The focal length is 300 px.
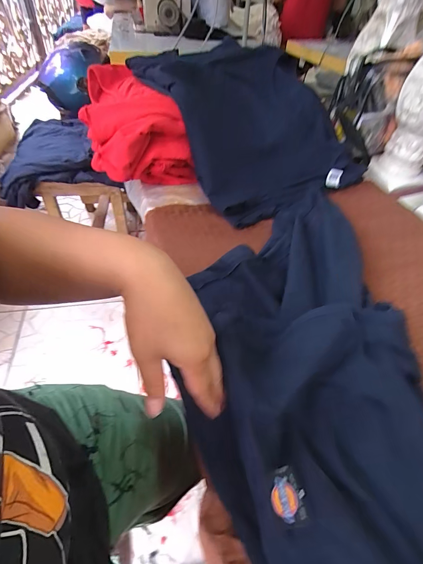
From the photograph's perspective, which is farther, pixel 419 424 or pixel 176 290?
pixel 419 424

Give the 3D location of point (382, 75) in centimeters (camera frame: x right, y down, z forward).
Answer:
(34.6, -41.6, 60.5)

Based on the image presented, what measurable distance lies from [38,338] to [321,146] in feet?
3.637

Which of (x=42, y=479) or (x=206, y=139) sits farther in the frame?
(x=206, y=139)

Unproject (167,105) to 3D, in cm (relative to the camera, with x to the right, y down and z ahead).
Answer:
(-8.1, -32.1, 54.3)

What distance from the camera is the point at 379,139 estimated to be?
72.3cm

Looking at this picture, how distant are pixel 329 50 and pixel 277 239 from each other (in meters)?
0.976

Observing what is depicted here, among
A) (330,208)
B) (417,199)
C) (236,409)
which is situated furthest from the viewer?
(417,199)

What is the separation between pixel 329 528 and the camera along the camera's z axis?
226mm

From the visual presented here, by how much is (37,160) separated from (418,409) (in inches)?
45.52

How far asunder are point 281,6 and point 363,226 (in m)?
2.456

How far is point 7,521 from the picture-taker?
0.201 meters

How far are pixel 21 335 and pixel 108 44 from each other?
124.6 centimetres

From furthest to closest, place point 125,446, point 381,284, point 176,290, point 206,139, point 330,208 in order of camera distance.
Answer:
point 206,139
point 330,208
point 381,284
point 125,446
point 176,290

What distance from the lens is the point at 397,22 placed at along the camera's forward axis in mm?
635

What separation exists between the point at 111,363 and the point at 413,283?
3.099 feet

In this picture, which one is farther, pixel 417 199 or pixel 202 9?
pixel 202 9

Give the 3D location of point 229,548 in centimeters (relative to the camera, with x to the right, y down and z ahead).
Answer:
(1.5, 22.3, 25.1)

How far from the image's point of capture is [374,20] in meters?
0.678

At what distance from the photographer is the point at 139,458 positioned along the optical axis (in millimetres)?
404

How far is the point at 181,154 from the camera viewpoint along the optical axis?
542mm

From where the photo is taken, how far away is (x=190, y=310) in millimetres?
232

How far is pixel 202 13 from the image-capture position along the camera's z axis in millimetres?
1130
